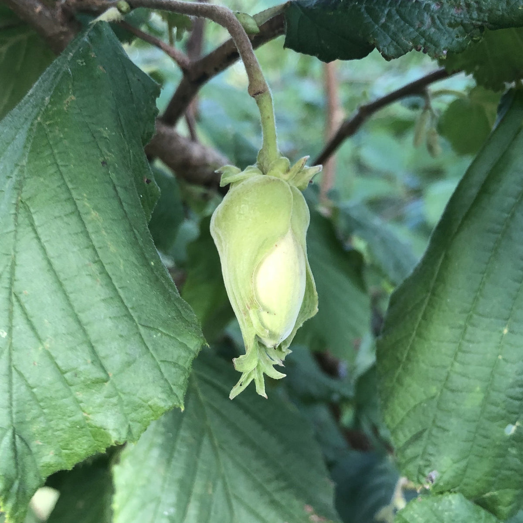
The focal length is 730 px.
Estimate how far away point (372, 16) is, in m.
0.141
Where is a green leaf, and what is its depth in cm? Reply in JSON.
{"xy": [334, 293], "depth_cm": 22.3}
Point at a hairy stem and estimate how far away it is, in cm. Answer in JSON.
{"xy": [159, 45], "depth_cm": 17.1}
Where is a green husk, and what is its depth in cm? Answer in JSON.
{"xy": [248, 250], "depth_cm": 13.2}
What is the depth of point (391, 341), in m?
0.162
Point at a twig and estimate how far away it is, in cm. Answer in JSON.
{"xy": [375, 107], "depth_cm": 20.2}
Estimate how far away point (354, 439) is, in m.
0.277
